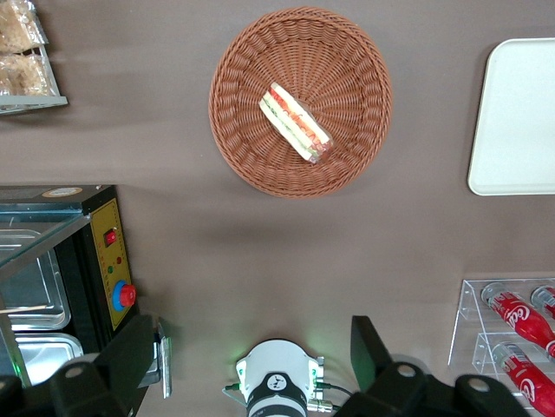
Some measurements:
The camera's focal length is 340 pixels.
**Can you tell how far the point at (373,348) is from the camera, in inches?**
Somewhere near 4.6 in.

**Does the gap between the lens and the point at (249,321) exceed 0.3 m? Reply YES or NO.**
YES.

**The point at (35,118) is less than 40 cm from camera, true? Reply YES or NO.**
NO.

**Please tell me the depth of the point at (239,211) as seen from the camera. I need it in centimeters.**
Around 65.5 cm.

